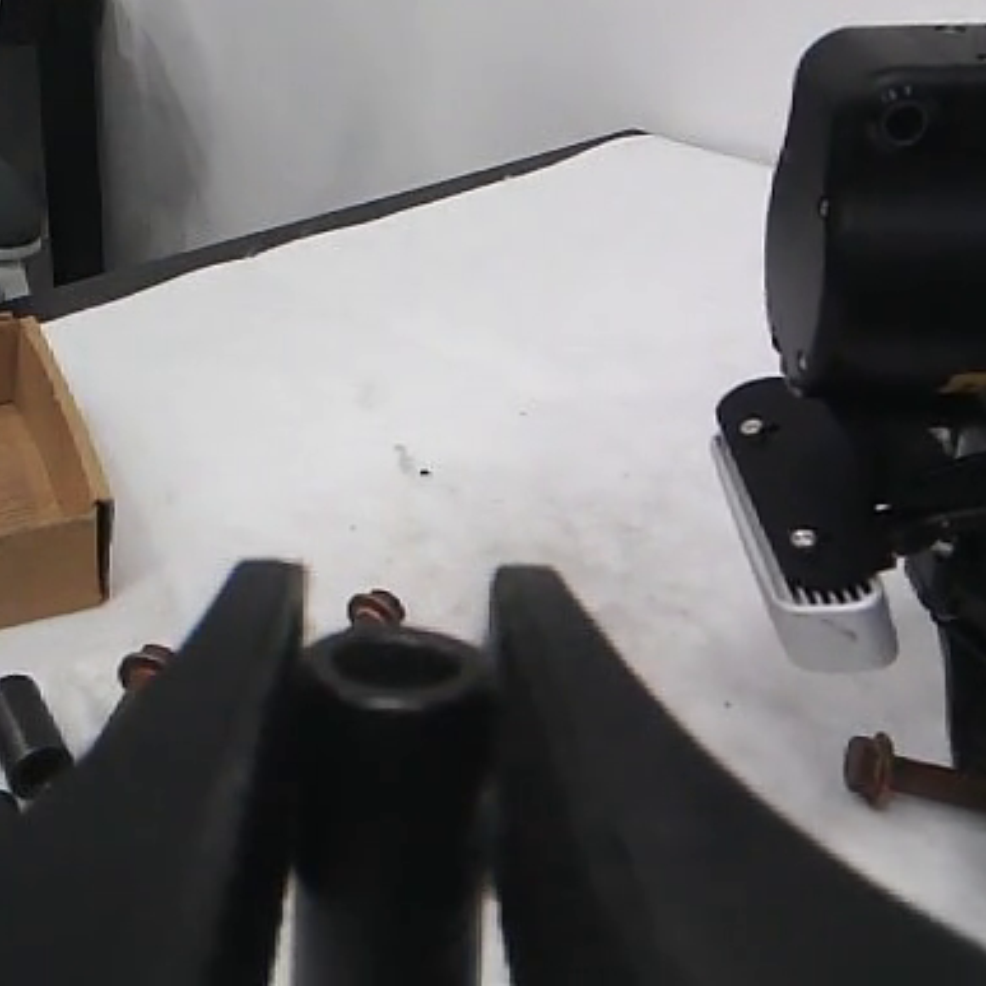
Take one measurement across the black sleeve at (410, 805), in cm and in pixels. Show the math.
Actual size ≈ 1.5 cm
Opposite edges: (296, 804), (482, 806)
Apparent size = √((482 − 296)² + (806 − 804)²) = 186 px
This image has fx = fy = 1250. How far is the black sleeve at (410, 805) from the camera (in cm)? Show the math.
Distance from the camera = focal length × actual size ÷ apparent size = 1250 × 1.5 ÷ 186 = 10.1 cm
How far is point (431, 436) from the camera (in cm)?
53.8
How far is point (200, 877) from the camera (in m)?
0.068
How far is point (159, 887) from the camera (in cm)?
6.6
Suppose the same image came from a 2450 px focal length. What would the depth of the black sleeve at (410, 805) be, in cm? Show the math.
Distance from the camera = focal length × actual size ÷ apparent size = 2450 × 1.5 ÷ 186 = 19.8 cm
